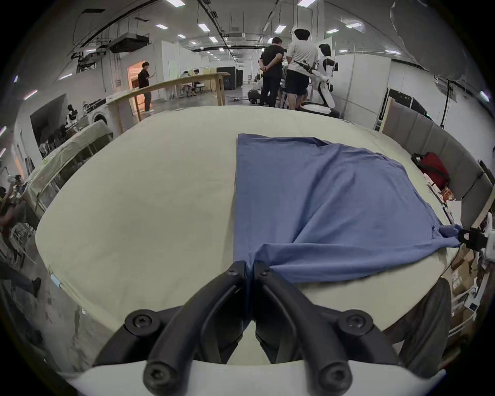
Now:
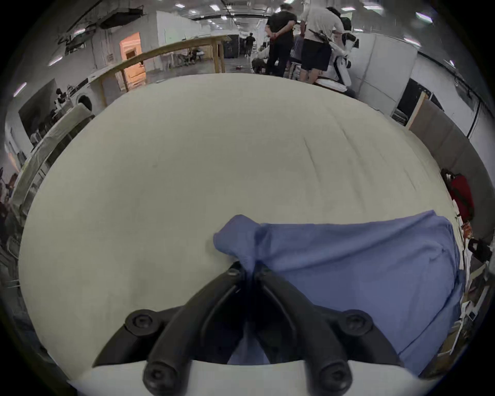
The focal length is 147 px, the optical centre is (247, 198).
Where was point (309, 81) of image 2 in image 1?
[294, 107]
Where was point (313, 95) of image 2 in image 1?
[290, 117]
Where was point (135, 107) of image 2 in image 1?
[171, 124]
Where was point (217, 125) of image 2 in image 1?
[232, 133]
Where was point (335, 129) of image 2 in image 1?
[298, 132]
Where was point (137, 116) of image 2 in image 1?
[177, 129]
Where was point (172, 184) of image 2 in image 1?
[217, 150]
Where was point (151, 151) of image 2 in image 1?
[200, 142]
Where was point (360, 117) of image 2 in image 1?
[324, 126]
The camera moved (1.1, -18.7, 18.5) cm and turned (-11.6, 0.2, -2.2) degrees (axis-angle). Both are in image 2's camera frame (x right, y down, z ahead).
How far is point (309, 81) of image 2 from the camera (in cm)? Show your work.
In image 1: (294, 107)
Lens distortion: too large to triangulate
Depth by eye: about 161.1 cm
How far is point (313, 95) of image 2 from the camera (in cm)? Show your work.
In image 1: (290, 117)
Lens distortion: too large to triangulate
Depth by eye: about 41.1 cm
